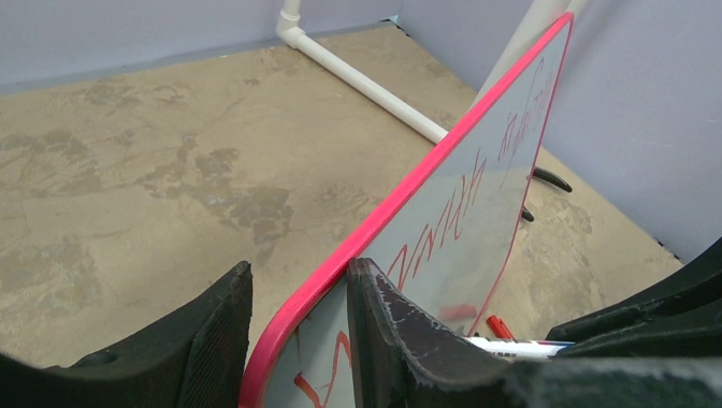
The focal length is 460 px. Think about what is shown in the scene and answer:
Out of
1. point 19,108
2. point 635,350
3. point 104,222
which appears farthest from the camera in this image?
point 19,108

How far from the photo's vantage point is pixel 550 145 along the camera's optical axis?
879 millimetres

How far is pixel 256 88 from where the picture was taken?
0.66 metres

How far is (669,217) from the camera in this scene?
78.4cm

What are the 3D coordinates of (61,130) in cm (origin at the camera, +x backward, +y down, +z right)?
(-49.4, -8.3, -33.8)

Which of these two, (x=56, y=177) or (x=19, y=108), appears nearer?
(x=56, y=177)

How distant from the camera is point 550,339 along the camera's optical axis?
0.27m

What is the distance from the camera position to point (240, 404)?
12.7 cm

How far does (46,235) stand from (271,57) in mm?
434

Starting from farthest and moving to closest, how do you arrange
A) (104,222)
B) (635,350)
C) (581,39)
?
(581,39), (104,222), (635,350)

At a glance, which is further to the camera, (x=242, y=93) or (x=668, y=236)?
(x=668, y=236)

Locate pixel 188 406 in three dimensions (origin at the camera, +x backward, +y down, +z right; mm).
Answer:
(-74, 33, -28)

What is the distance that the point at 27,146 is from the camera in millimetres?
465

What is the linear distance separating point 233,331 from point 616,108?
0.83 metres

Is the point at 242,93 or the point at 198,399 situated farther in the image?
the point at 242,93

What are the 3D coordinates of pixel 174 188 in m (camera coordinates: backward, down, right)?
(-0.498, -0.017, -0.207)

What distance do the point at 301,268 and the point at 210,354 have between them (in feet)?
1.33

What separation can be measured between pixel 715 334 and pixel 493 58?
0.75 m

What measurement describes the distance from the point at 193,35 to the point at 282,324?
65.7 centimetres

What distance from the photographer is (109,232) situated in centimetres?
43.7

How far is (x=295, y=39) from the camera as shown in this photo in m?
0.74

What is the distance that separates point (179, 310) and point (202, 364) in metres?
0.02

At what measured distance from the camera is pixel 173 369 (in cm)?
7.0
